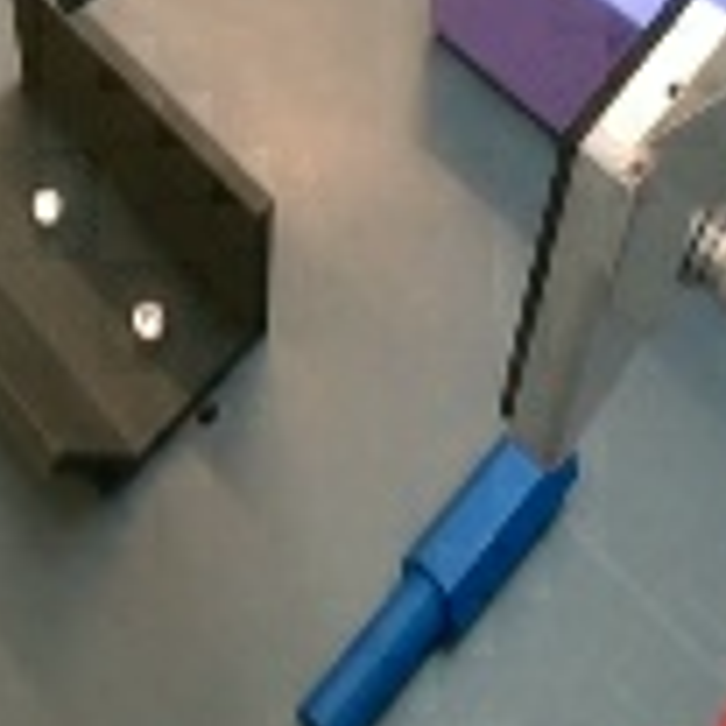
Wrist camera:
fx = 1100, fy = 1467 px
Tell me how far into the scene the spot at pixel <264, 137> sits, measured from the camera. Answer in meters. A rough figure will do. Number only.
0.39

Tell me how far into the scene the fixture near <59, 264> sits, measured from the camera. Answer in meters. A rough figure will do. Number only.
0.35

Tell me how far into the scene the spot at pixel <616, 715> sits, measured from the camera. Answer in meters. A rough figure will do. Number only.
0.31

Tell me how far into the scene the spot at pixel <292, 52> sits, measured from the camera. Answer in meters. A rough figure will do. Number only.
0.41

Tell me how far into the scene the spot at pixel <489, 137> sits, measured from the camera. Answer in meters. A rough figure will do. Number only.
0.40

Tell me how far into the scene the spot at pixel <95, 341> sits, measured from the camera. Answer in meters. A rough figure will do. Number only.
0.34

